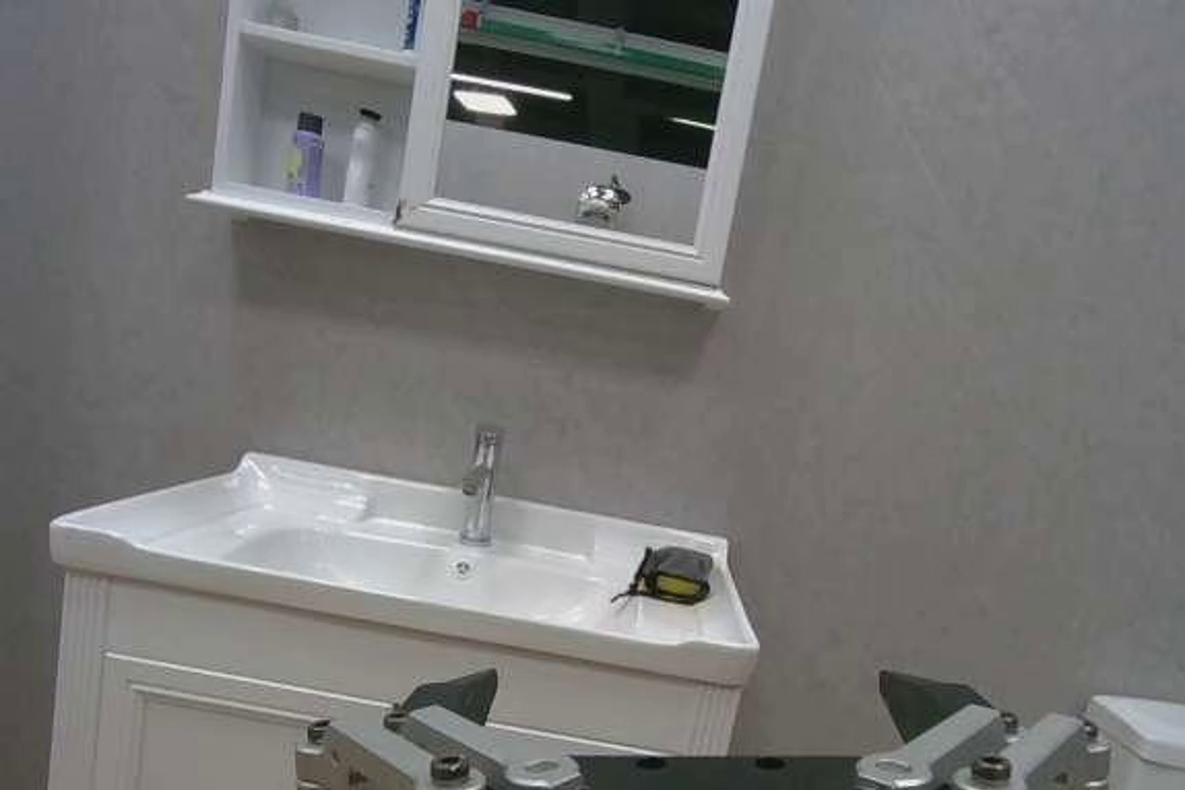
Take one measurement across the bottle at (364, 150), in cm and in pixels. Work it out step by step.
Physical size: about 14.2 cm
Edge pixels: (357, 205), (370, 111)
Apparent size = sqrt((370 - 357)^2 + (205 - 111)^2) = 95 px
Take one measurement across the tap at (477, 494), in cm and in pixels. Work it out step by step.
Physical size: about 19.1 cm
Edge pixels: (472, 545), (486, 426)
Apparent size = sqrt((486 - 472)^2 + (545 - 426)^2) = 120 px
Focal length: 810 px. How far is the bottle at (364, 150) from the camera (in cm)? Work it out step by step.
Distance from the camera = focal length * physical size / apparent size = 810 * 14.2 / 95 = 121.1 cm
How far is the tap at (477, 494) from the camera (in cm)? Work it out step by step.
Distance from the camera = focal length * physical size / apparent size = 810 * 19.1 / 120 = 128.9 cm
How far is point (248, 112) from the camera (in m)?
1.20
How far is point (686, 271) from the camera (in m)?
1.18
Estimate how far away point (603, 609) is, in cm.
116.5
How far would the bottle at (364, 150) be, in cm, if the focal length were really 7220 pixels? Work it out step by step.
Distance from the camera = focal length * physical size / apparent size = 7220 * 14.2 / 95 = 1079.2 cm
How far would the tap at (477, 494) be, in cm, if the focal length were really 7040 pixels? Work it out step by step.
Distance from the camera = focal length * physical size / apparent size = 7040 * 19.1 / 120 = 1120.5 cm
